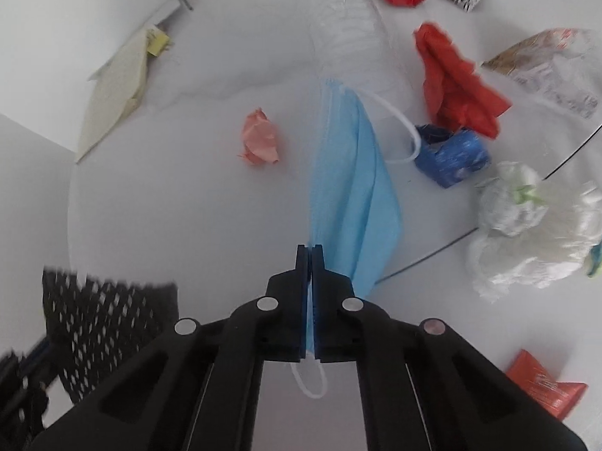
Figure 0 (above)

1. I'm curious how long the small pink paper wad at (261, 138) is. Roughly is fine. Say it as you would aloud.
Five centimetres
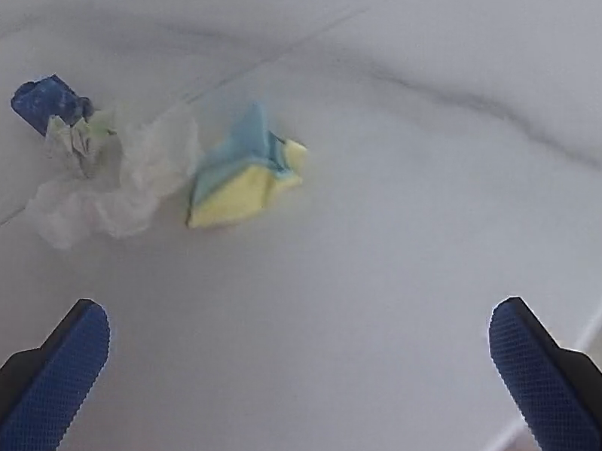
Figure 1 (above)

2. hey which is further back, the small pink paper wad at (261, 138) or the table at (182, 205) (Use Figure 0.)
The table
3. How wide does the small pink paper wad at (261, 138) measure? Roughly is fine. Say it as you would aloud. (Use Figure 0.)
Three centimetres
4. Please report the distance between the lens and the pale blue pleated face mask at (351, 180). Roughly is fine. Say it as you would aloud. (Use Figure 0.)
Fourteen centimetres
